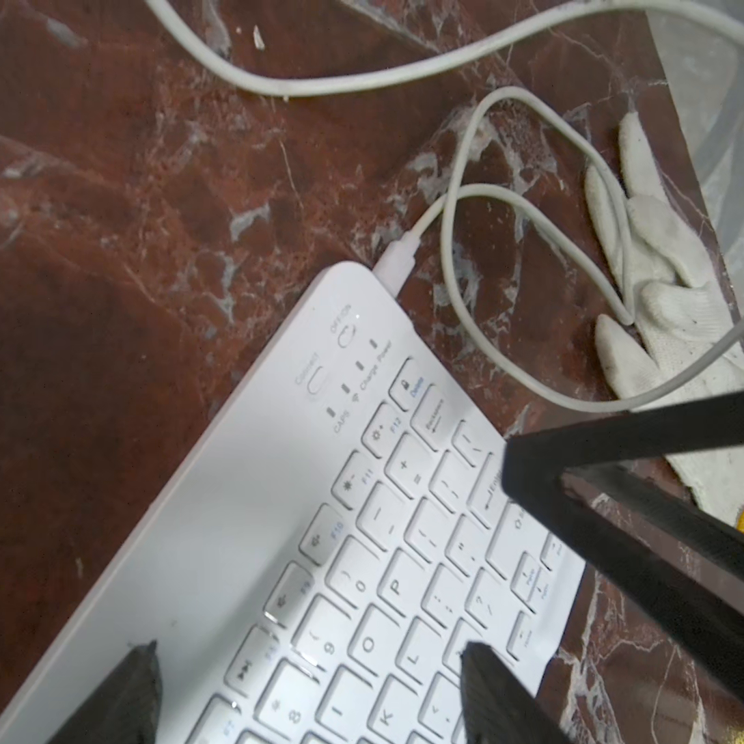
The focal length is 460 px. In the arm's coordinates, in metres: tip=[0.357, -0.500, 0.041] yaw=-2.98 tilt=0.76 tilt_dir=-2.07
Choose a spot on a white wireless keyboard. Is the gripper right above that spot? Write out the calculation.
White wireless keyboard: at (331, 548)
Going straight down, the gripper lands at: (259, 631)
Gap right in the image ≈ 0.020 m
Gap up in the image ≈ 0.018 m
Image right, in the arm's axes = (cos(yaw), sin(yaw)) = (cos(-2.98), sin(-2.98)) = (-0.987, -0.161)
Image up, in the arm's axes = (-sin(yaw), cos(yaw)) = (0.161, -0.987)
Move = gap right · image right + gap up · image up = 0.020 · (-0.987, -0.161) + 0.018 · (0.161, -0.987) = (-0.017, -0.021) m
Target = tip + move = (0.357, -0.500) + (-0.017, -0.021) = (0.340, -0.521) m
Distance to move = √((-0.017)² + (-0.021)²) = 0.027 m
Lined up (within 0.02 m)? 0.027 ≥ 0.02, so no
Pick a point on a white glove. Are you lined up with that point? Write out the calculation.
White glove: at (682, 311)
Going straight down, the gripper lands at: (259, 631)
Gap right in the image ≈ 0.213 m
Gap up in the image ≈ 0.107 m
Image right, in the arm's axes = (cos(yaw), sin(yaw)) = (cos(-2.98), sin(-2.98)) = (-0.987, -0.161)
Image up, in the arm's axes = (-sin(yaw), cos(yaw)) = (0.161, -0.987)
Move = gap right · image right + gap up · image up = 0.213 · (-0.987, -0.161) + 0.107 · (0.161, -0.987) = (-0.193, -0.140) m
Target = tip + move = (0.357, -0.500) + (-0.193, -0.140) = (0.164, -0.640) m
Distance to move = √((-0.193)² + (-0.140)²) = 0.238 m
Lined up (within 0.02 m)? 0.238 ≥ 0.02, so no
